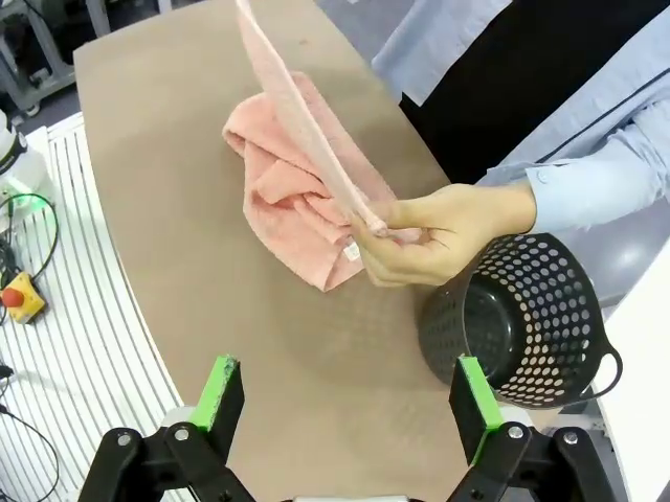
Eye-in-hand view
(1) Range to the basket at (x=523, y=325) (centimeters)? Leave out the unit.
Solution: 60.0
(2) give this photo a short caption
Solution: hand holding pink cloth over a table
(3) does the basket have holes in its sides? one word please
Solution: yes
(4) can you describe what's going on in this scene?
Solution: a person in a light blue shirt is holding up some pink cloth over a tan tabletop, with more pink cloth lying beneath it. a black basket with holes in its sides sits by their arm. two black gripper fingers with green tips show at the bottom, and there's a white ridged surface with cables on the left.
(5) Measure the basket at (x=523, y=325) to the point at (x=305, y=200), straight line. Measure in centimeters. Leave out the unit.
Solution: 43.1
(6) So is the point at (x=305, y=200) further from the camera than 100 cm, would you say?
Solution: no
